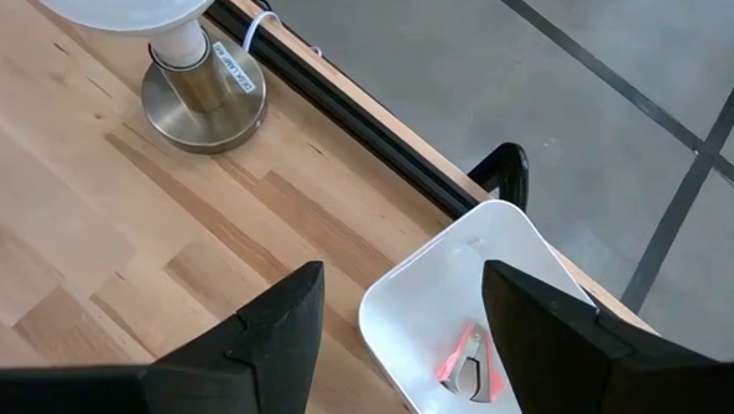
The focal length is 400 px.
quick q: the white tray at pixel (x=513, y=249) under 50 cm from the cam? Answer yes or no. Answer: Yes
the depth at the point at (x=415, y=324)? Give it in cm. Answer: 31.7 cm
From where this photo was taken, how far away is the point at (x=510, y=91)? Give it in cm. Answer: 147.6 cm
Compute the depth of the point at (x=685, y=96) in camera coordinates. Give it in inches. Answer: 63.8 in
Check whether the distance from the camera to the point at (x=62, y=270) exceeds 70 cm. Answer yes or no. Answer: No
